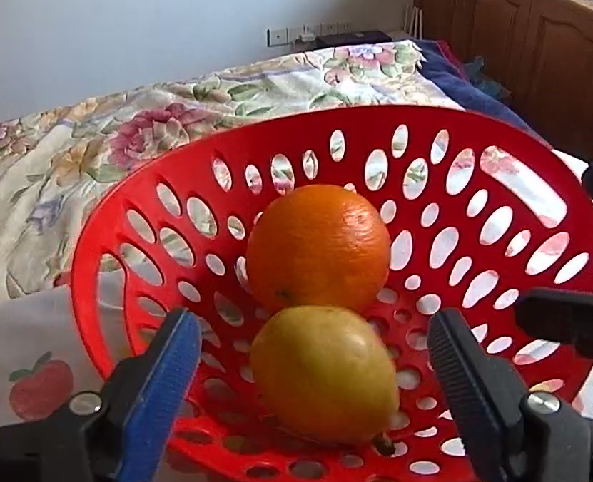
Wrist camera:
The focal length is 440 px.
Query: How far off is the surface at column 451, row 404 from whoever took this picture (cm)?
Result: 9.6 cm.
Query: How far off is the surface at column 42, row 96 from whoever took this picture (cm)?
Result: It's roughly 165.2 cm from the lens.
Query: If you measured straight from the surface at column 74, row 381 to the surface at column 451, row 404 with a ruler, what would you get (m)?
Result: Straight line: 0.229 m.
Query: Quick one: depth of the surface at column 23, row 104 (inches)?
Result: Somewhere near 64.5 in.
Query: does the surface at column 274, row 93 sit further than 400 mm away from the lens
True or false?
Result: true
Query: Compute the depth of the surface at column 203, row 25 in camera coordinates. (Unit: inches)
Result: Around 67.4 in.
